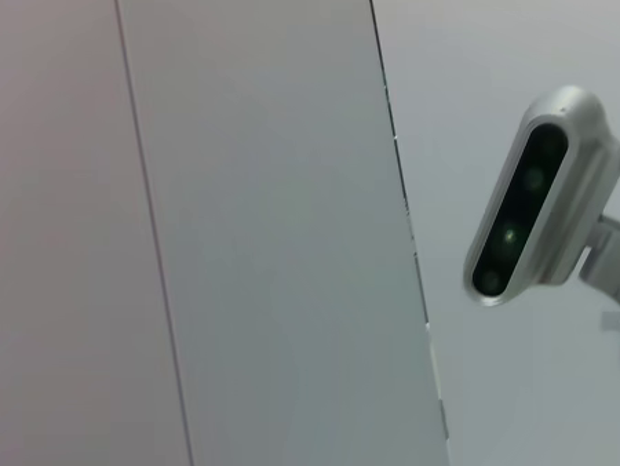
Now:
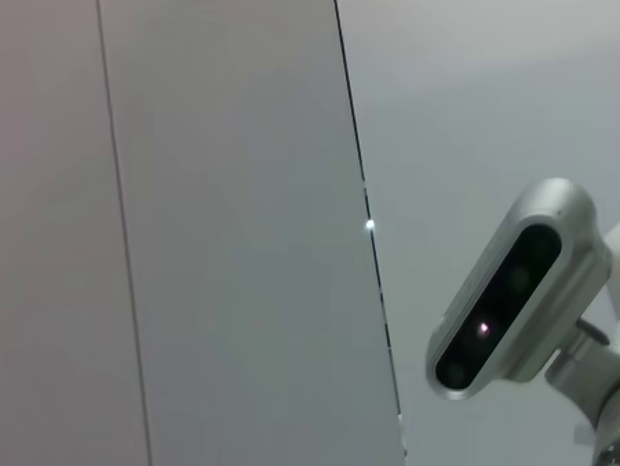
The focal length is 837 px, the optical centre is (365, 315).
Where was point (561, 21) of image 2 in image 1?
out of view
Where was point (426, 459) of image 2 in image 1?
[451, 356]
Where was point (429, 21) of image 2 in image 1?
out of view
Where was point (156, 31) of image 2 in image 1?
out of view
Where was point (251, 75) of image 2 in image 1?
out of view
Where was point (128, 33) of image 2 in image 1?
out of view
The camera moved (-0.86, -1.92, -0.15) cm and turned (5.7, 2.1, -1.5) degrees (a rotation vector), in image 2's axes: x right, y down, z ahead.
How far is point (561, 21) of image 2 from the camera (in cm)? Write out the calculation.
Match in image 1: out of view, so can't triangulate
Depth by eye ~ 90.8 cm
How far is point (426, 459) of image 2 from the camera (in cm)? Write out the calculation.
Match in image 1: (451, 356)
Lens distortion: small
Without the rotation = (451, 356) rotated by (-5.7, -2.1, 1.5) degrees = (419, 442)
Parallax in y = 442 - 459 = -17 px
Pixels from centre = 442 - 315 = 127 px
Depth = (focal length * move down - pixels from centre * move ahead) / parallax = (837 * (-1.92) - 127 * (-0.15)) / (-17) = (-1607.04 - (-19.05)) / (-17) = -1587.99 / (-17) = 93.4 cm
